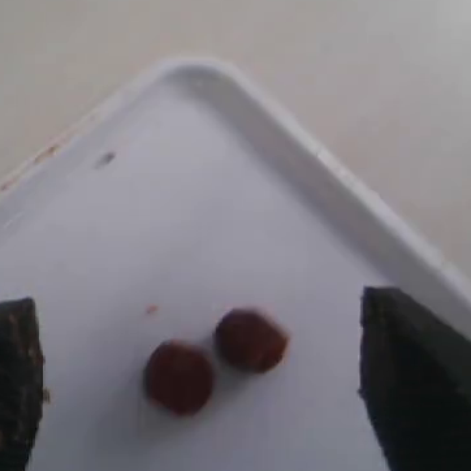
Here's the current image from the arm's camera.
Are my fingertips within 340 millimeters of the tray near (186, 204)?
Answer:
yes
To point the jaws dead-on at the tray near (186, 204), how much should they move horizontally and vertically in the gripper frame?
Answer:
left 2 millimeters / down 38 millimeters
